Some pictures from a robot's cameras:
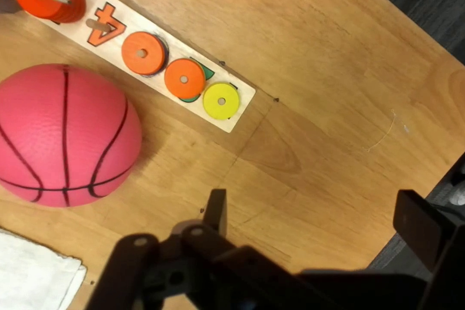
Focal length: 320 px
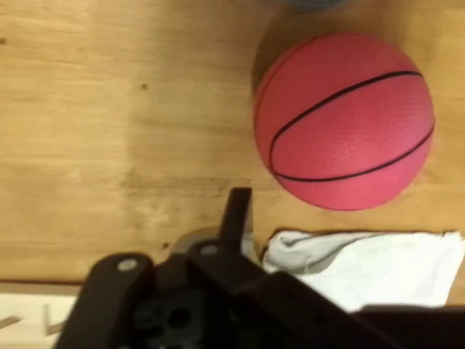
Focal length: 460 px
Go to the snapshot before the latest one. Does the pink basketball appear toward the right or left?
left
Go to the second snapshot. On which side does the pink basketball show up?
right
